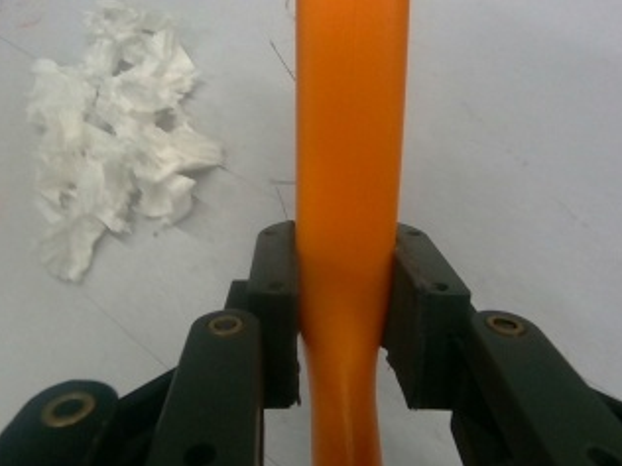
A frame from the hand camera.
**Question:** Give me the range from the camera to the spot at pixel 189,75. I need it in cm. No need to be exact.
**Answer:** approx. 24 cm

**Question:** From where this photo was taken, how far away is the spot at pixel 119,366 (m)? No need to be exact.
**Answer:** approx. 0.19 m

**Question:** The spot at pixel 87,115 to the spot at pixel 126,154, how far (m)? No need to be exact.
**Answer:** approx. 0.04 m

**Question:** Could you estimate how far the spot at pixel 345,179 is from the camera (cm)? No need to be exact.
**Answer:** approx. 8 cm

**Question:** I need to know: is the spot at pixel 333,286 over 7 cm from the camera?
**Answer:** yes

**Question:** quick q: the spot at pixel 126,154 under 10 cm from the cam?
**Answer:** no

